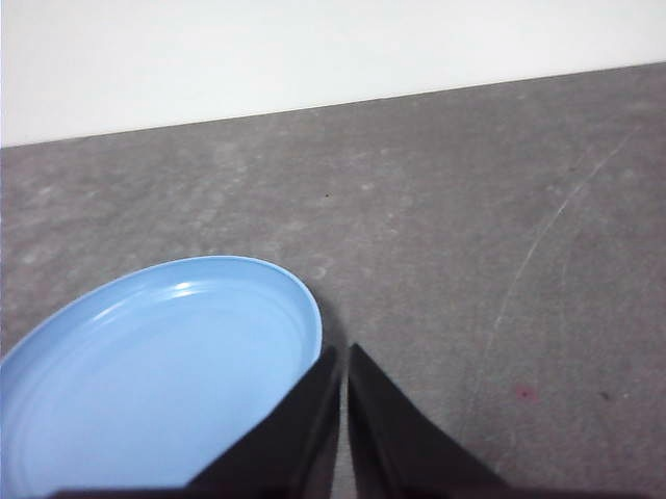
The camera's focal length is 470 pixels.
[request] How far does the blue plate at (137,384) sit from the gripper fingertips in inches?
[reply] Approx. 8.5in.
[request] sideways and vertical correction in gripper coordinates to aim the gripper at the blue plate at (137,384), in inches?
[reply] Left: 4.9in and down: 4.4in.
